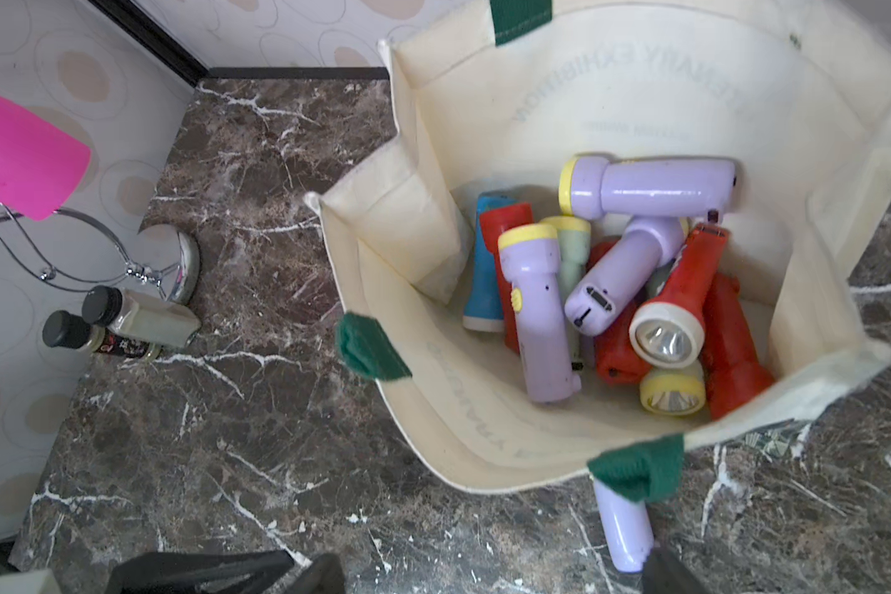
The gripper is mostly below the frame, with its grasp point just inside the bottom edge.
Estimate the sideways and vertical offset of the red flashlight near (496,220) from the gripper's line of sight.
Translate 0.1 cm to the right and 1.2 cm up.

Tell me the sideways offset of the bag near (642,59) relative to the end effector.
Maybe 8.8 cm to the right.

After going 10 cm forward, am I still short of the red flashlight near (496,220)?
Yep.

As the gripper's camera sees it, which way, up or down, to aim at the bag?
Go up to aim at the bag.

